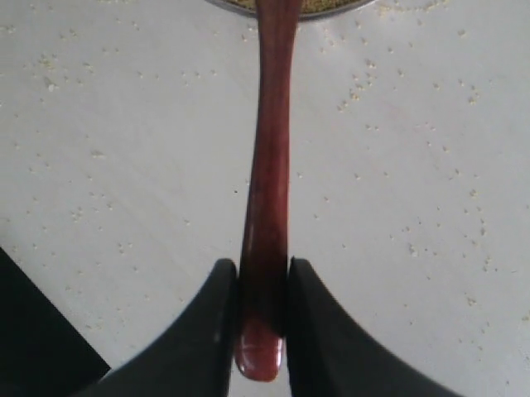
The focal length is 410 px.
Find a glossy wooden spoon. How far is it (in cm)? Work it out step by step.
Location: (263, 255)
Edge pixels: (249, 188), (287, 191)
Size in pixels = √((287 - 249)² + (191 - 188)²) = 38 px
True size ≈ 1.0 cm
Depth = focal length · true size / size in pixels = 410 · 1.0 / 38 = 10.8 cm
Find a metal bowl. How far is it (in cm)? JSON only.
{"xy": [332, 12], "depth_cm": 16.8}
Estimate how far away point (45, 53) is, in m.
0.229
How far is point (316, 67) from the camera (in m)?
0.219
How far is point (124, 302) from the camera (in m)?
0.268
